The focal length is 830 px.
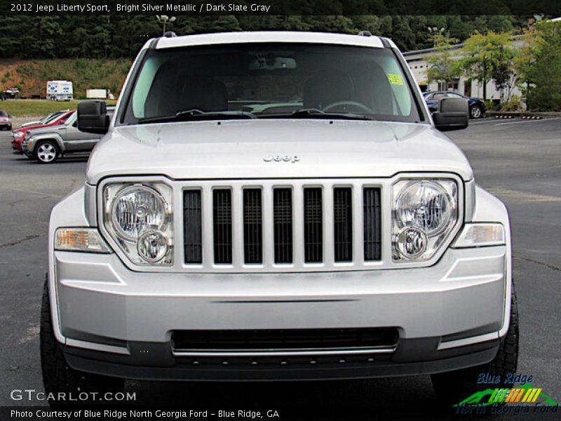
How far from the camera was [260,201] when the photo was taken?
3.25 m

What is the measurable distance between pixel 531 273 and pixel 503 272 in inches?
167

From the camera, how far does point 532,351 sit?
4.90m

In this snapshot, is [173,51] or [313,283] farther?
[173,51]

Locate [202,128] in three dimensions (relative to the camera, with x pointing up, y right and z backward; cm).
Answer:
(41, -39, -411)

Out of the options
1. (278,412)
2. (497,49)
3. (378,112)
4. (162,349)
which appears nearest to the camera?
(162,349)

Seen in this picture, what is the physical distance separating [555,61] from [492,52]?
8105 millimetres

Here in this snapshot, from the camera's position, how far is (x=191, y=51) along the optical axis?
526cm

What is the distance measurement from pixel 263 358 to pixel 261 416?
0.75m

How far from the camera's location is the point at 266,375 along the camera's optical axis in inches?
127

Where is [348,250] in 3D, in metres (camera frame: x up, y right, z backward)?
(-0.16, 0.27, -3.29)

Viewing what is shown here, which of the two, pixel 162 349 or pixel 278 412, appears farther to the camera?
pixel 278 412

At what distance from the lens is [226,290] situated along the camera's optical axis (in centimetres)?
315

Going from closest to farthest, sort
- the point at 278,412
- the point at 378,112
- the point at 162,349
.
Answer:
the point at 162,349
the point at 278,412
the point at 378,112

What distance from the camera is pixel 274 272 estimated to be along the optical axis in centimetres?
325

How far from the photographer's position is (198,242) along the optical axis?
10.8 feet

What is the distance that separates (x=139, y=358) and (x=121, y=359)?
0.28 ft

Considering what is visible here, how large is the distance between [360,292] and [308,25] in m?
59.7

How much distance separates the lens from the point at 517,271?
7445 mm

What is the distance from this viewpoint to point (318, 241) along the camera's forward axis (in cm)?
328

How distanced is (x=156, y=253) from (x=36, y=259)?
17.7 ft

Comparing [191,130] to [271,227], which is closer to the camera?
[271,227]

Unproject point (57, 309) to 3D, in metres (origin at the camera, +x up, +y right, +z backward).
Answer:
(-0.40, -0.90, -3.35)
